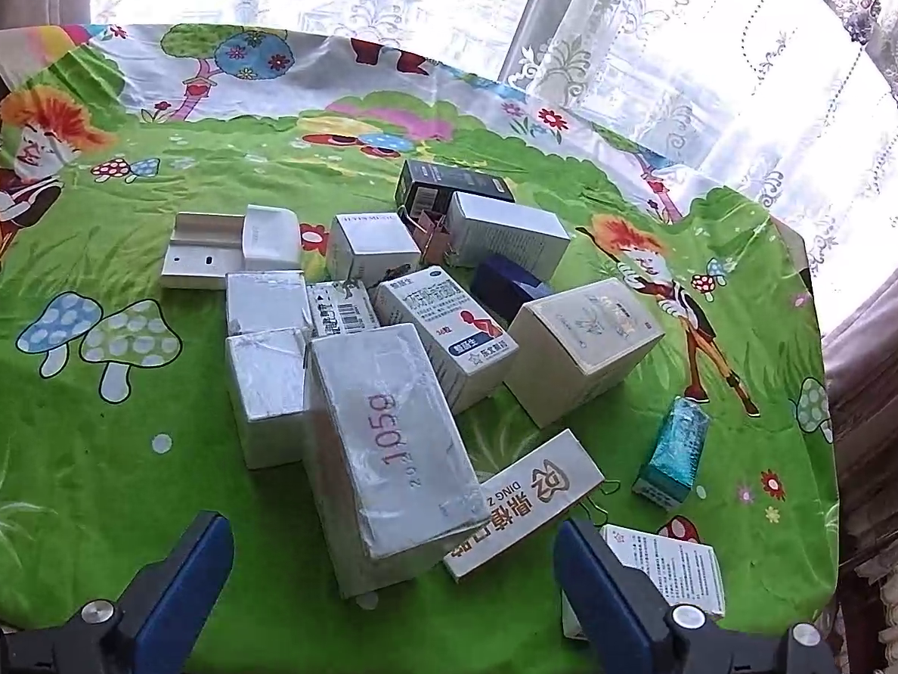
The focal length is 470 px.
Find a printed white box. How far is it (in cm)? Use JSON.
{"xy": [469, 349], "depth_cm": 21.5}
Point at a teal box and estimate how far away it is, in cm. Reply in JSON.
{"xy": [666, 479], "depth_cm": 22.2}
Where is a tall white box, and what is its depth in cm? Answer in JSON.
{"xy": [481, 226], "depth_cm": 29.0}
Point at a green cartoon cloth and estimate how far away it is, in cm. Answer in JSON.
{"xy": [20, 417], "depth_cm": 17.5}
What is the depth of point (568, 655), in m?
0.172
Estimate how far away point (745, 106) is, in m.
0.465
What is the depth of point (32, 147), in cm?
27.4
